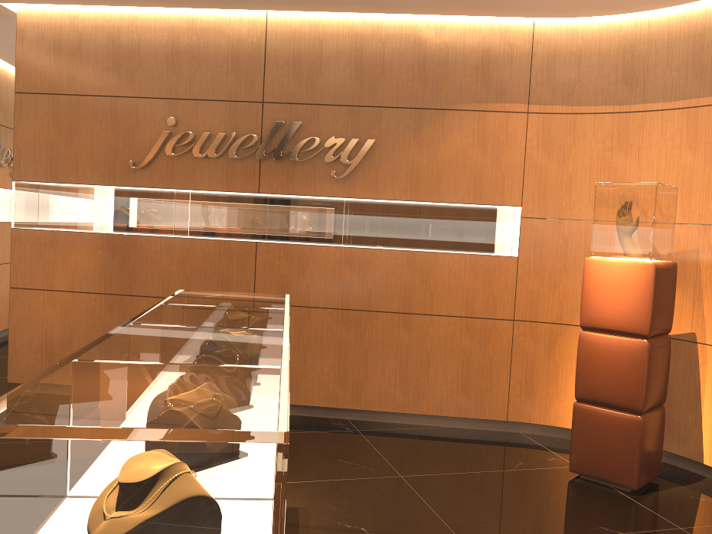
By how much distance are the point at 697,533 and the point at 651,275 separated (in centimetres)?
151

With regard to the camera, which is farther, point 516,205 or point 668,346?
point 516,205

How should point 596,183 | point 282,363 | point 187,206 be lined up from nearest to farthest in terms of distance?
point 282,363 < point 596,183 < point 187,206

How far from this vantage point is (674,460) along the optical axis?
4.97 m

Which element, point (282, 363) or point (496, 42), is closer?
point (282, 363)

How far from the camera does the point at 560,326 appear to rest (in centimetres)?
542

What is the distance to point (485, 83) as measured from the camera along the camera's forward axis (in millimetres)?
5410

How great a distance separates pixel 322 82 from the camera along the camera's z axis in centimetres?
553

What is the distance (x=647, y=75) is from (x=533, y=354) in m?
2.30

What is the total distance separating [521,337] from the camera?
5.49m

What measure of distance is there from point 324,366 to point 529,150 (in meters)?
2.42

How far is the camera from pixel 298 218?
5606 mm

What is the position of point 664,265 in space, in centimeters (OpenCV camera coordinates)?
(197, -1, 435)

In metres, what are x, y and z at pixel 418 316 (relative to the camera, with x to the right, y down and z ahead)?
(0.51, 0.40, 5.56)

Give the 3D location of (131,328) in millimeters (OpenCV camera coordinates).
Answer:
(-776, 213, 2346)

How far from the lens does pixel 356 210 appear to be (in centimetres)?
556

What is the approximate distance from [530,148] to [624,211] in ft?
4.04

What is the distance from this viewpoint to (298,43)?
552cm

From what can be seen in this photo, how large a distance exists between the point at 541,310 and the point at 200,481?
4.55 meters

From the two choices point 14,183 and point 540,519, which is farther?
point 14,183

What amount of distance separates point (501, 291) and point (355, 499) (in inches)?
87.4

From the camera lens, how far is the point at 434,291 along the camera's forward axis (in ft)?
18.2

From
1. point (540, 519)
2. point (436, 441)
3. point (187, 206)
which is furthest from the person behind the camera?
point (187, 206)
